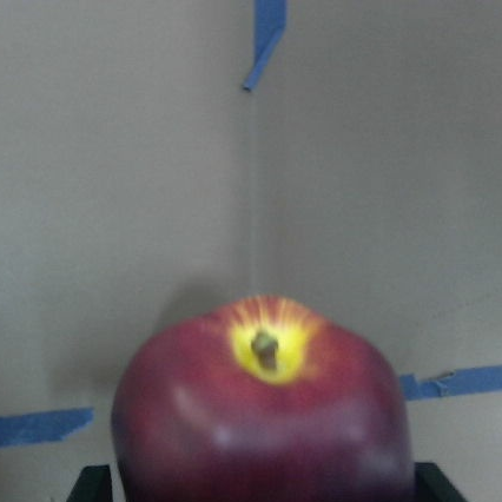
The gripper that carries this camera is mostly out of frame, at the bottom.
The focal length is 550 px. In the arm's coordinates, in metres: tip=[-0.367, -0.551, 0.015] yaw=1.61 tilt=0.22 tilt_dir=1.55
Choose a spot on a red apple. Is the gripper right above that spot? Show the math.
Red apple: at (262, 441)
Spot straight below the gripper: (256, 480)
Offset right in the picture ≈ -0.008 m
Offset up in the picture ≈ 0.026 m
Picture right, in the arm's axes = (cos(yaw), sin(yaw)) = (cos(1.61), sin(1.61)) = (-0.039, 0.999)
Picture up, in the arm's axes = (-sin(yaw), cos(yaw)) = (-0.999, -0.039)
Move = offset right * picture right + offset up * picture up = -0.008 * (-0.039, 0.999) + 0.026 * (-0.999, -0.039) = (-0.026, -0.009) m
New position = tip + move = (-0.367, -0.551) + (-0.026, -0.009) = (-0.393, -0.560) m
Length of the move = sqrt((-0.026)^2 + (-0.009)^2) = 0.028 m
Lined up (within 0.02 m)? 0.028 >= 0.02, so no
